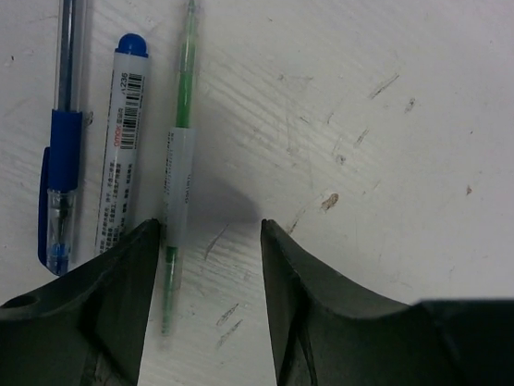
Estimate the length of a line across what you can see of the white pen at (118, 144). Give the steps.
Actual size: about 1.1 cm
Endpoints: (105, 143), (137, 146)
Size in the image = sqrt((137 - 105)^2 + (146 - 143)^2) = 32 px
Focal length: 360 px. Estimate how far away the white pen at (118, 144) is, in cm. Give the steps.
Distance = focal length * actual size / size in the image = 360 * 1.1 / 32 = 12.4 cm
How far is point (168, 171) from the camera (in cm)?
14.5
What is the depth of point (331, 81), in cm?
14.6
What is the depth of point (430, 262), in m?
0.18
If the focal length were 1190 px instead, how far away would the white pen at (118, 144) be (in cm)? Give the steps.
Distance = focal length * actual size / size in the image = 1190 * 1.1 / 32 = 40.9 cm
